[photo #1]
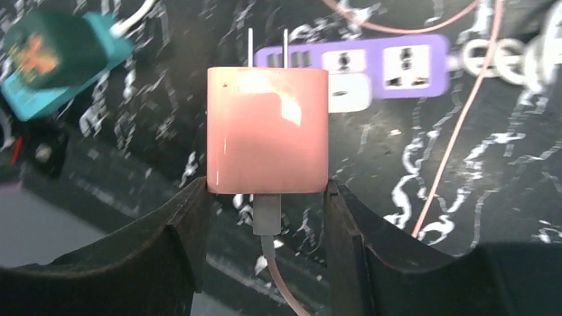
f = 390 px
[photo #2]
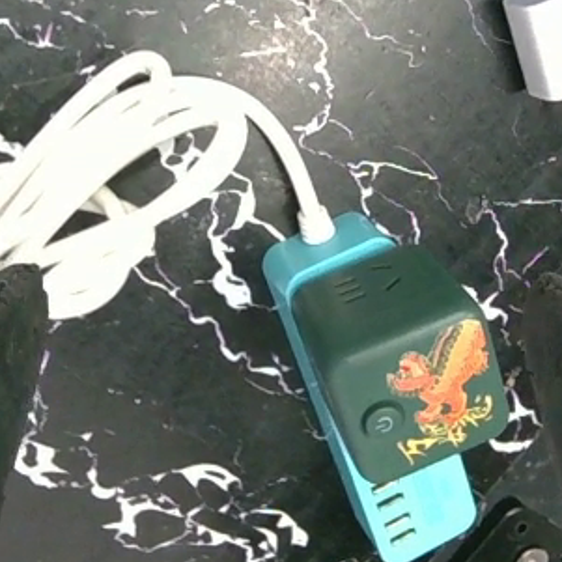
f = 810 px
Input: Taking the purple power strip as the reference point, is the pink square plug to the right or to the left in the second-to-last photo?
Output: Left
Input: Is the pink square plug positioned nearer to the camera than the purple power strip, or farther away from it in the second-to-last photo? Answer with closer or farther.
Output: Closer
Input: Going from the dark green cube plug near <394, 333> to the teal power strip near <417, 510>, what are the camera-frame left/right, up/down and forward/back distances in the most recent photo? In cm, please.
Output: Right by 2.2 cm, down by 9.7 cm, forward by 9.9 cm
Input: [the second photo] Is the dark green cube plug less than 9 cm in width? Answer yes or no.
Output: Yes
